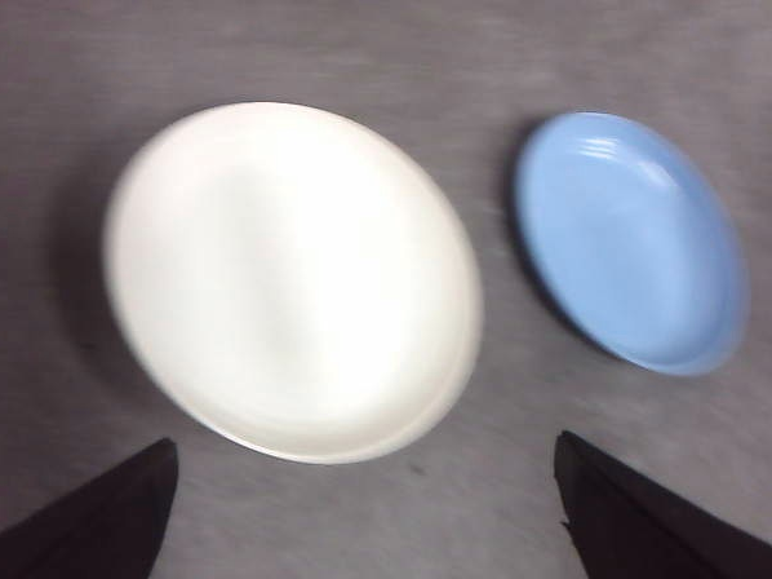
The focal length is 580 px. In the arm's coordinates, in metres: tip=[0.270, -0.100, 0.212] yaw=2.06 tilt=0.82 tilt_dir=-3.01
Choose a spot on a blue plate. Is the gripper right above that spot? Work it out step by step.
Blue plate: at (630, 238)
Going straight down, the gripper lands at: (234, 514)
Gap right in the picture ≈ 0.284 m
Gap up in the picture ≈ 0.207 m
Picture right, in the arm's axes = (cos(yaw), sin(yaw)) = (cos(2.06), sin(2.06)) = (-0.470, 0.883)
Picture up, in the arm's axes = (-sin(yaw), cos(yaw)) = (-0.883, -0.470)
Move = gap right * picture right + gap up * picture up = 0.284 * (-0.470, 0.883) + 0.207 * (-0.883, -0.470) = (-0.316, 0.153) m
Goal = tip + move = (0.270, -0.100) + (-0.316, 0.153) = (-0.046, 0.053) m
Length of the move = sqrt((-0.316)^2 + 0.153^2) = 0.351 m
Lined up (within 0.02 m)? 0.351 >= 0.02, so no
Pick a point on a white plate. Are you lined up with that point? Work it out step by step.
White plate: at (294, 278)
Going straight down, the gripper lands at: (234, 514)
Gap right in the picture ≈ 0.022 m
Gap up in the picture ≈ 0.128 m
Picture right, in the arm's axes = (cos(yaw), sin(yaw)) = (cos(2.06), sin(2.06)) = (-0.470, 0.883)
Picture up, in the arm's axes = (-sin(yaw), cos(yaw)) = (-0.883, -0.470)
Move = gap right * picture right + gap up * picture up = 0.022 * (-0.470, 0.883) + 0.128 * (-0.883, -0.470) = (-0.123, -0.041) m
Goal = tip + move = (0.270, -0.100) + (-0.123, -0.041) = (0.147, -0.141) m
Length of the move = sqrt((-0.123)^2 + (-0.041)^2) = 0.130 m
Lined up (within 0.02 m)? 0.130 >= 0.02, so no
